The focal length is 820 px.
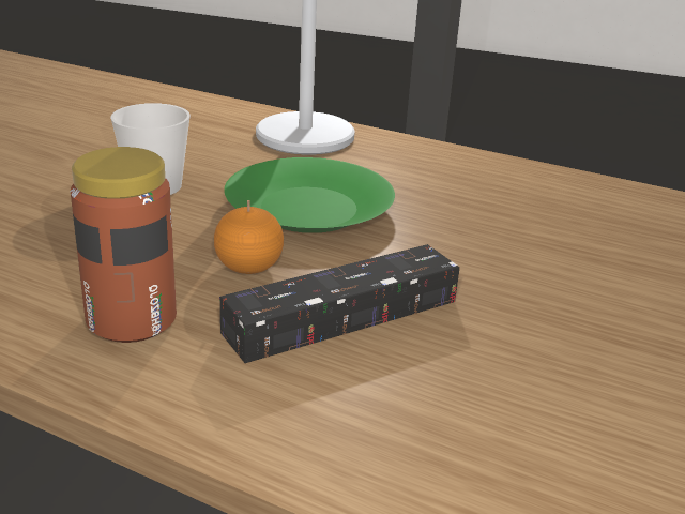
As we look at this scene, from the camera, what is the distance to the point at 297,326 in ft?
2.097

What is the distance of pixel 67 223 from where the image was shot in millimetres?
818

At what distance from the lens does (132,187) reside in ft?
1.907

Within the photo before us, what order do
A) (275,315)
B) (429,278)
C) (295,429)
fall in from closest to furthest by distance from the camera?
1. (295,429)
2. (275,315)
3. (429,278)

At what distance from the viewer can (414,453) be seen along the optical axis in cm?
55.3

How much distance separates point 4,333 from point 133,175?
0.590 ft

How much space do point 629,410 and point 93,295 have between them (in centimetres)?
40.7

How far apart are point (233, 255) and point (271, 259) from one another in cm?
3.4

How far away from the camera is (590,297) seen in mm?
746

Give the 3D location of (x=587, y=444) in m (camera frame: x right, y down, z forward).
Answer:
(0.167, 0.128, 0.571)

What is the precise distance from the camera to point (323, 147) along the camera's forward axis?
100.8 cm

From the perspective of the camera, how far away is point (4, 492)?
1.366 m

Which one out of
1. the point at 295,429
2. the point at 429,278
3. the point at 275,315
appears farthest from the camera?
the point at 429,278

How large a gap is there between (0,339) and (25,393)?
0.075 meters

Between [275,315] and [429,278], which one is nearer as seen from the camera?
[275,315]

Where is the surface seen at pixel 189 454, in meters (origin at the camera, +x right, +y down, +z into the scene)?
(-0.100, 0.130, 0.538)

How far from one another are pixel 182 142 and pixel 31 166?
20.3cm

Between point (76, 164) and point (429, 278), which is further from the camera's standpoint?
point (429, 278)

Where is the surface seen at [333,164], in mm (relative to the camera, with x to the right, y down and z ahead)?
(-10, -105, 933)

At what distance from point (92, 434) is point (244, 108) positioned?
0.675 metres

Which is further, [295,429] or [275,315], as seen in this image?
[275,315]

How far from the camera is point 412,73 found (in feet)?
8.820

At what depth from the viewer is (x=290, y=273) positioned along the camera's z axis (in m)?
0.754
